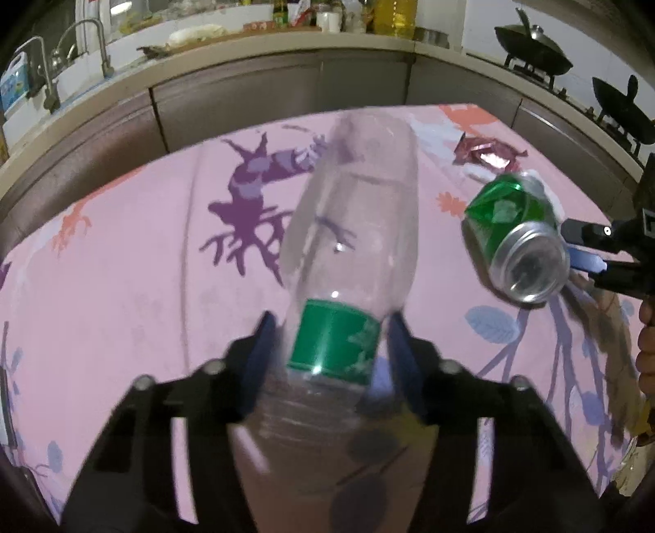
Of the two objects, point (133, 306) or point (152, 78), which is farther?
point (152, 78)

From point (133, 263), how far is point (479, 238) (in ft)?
0.836

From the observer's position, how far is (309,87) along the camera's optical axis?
19.10 inches

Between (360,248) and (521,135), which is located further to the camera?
(521,135)

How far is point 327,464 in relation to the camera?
9.1cm

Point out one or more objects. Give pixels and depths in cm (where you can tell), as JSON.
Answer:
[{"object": "tablecloth", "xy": [123, 287], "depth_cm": 14.1}, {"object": "clear bottle", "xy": [352, 229]}]

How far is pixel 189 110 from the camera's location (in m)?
0.348

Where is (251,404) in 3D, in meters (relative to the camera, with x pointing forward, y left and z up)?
(0.073, 0.027, -0.049)

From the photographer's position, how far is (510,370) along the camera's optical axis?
11.6 cm

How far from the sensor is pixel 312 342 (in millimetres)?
93

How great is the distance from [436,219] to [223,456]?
0.645 feet

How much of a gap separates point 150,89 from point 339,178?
16.33 inches

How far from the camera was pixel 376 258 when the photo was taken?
0.118 m

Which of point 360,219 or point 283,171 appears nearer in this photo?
point 360,219

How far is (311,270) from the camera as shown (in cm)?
11.4

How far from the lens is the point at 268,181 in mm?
210

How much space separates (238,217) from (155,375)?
12.7cm

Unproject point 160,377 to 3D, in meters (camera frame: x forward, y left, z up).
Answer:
(0.108, 0.097, -0.066)
